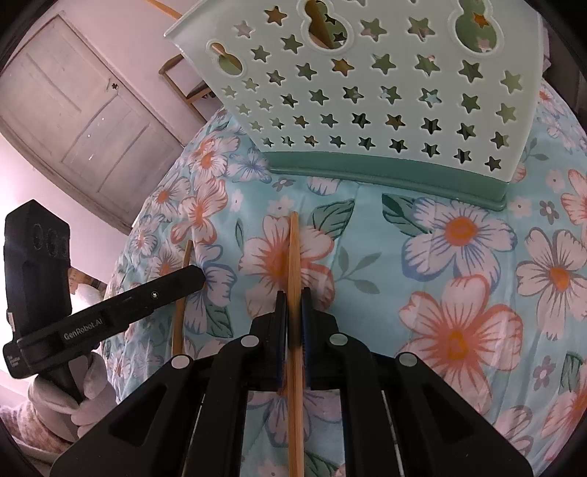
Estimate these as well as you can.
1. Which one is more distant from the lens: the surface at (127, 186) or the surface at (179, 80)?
surface at (127, 186)
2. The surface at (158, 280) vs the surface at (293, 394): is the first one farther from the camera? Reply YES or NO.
YES
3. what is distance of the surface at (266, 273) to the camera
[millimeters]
131
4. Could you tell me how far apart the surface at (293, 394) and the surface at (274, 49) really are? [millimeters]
163
